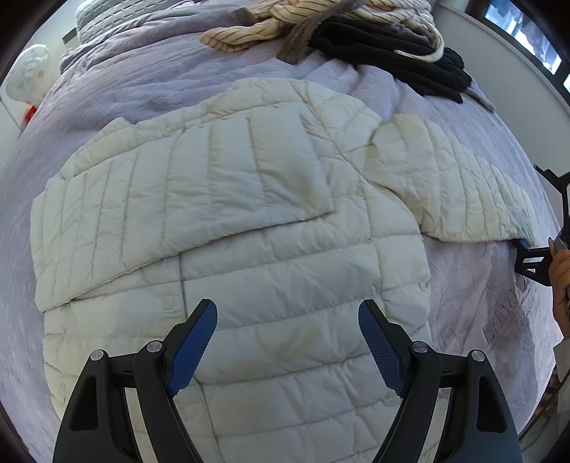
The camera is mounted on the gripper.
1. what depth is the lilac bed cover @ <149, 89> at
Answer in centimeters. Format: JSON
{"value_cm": 26.3}
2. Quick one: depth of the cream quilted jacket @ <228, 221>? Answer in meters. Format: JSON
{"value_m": 0.152}
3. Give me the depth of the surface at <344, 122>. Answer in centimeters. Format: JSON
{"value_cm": 18.8}
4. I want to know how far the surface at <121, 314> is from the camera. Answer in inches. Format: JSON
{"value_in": 4.9}
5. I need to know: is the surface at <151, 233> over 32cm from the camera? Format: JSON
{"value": false}
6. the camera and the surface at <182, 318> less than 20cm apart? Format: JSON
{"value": true}
